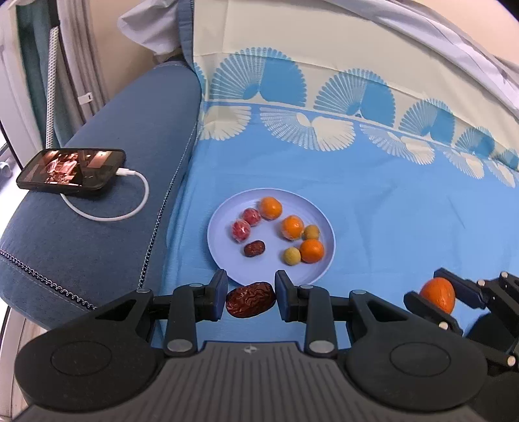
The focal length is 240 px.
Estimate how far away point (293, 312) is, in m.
0.098
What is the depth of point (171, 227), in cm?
38.2
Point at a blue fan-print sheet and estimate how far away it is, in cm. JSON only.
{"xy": [372, 207], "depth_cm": 45.0}
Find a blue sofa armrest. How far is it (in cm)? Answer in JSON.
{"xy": [107, 207], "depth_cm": 23.6}
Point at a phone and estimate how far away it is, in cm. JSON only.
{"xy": [71, 168], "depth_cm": 23.1}
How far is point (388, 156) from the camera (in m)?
0.566
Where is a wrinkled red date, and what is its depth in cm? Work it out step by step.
Location: (250, 303)
Edge pixels: (246, 285), (255, 316)
Span in the image = sqrt((255 - 246)**2 + (316 - 285)**2) = 32 px
True span ~ 1.9 cm
Distance from the camera = focal length * true span / span in the image = 240 * 1.9 / 32 = 14.2 cm
